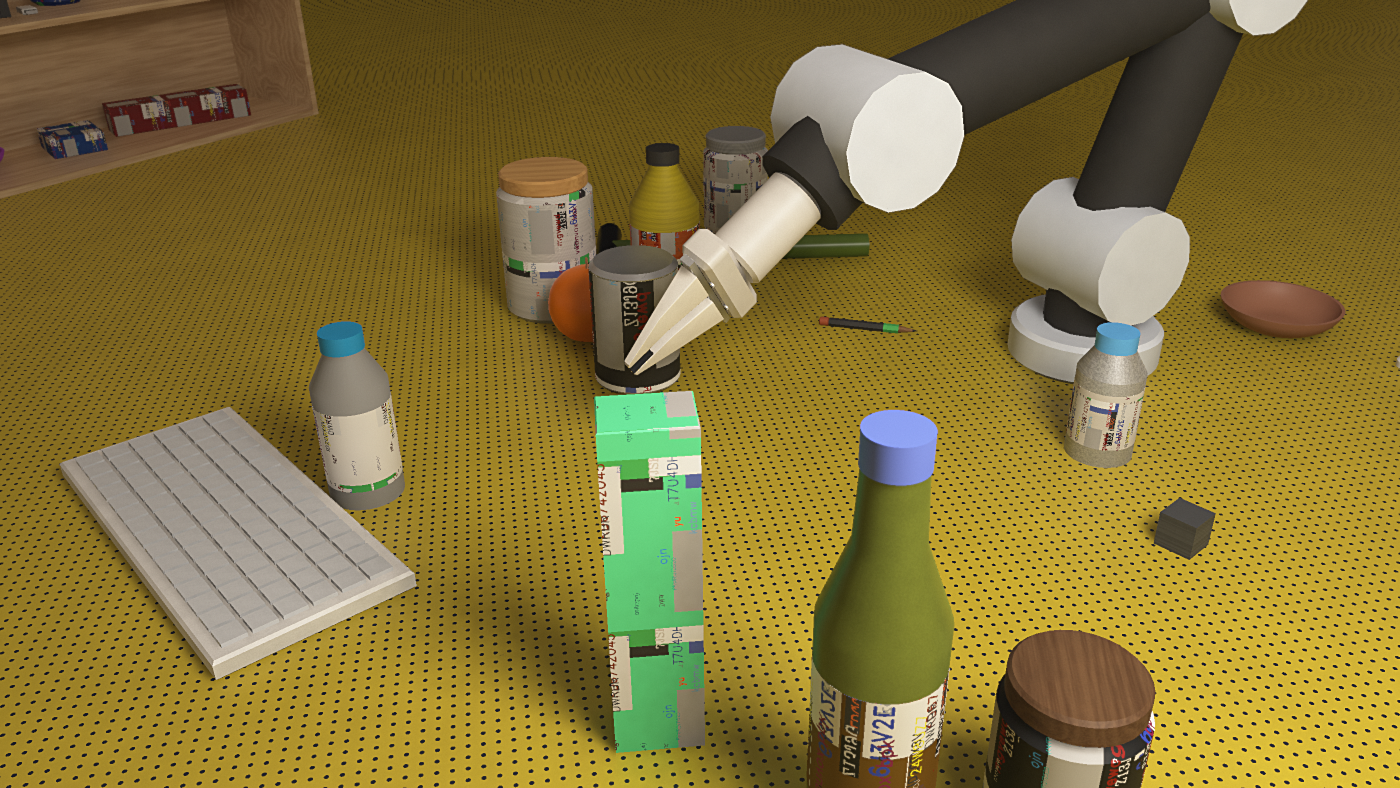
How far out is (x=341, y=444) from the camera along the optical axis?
79.2cm

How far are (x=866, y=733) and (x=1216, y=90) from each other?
666mm

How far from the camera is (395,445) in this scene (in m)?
0.820

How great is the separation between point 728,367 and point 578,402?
0.141 meters

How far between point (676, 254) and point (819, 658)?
23.49 inches

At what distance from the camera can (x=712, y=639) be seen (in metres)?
0.690

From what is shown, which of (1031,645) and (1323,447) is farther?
(1323,447)

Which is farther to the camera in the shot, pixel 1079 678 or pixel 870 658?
pixel 1079 678

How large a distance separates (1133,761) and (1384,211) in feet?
3.683

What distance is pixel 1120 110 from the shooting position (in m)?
0.924

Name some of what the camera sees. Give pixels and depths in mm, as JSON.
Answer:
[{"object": "bowl", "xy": [1281, 308], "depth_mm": 1093}]

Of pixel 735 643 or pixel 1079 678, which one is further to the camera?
pixel 735 643

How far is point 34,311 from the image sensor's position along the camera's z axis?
1138 mm

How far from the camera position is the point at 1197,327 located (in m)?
1.072

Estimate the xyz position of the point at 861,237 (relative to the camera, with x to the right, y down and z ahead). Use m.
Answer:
(0.173, -0.168, 1.226)

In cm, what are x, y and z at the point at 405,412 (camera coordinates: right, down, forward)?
(-24.4, 1.5, 94.5)

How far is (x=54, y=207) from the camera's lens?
1423 millimetres

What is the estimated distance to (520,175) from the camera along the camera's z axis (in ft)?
3.441
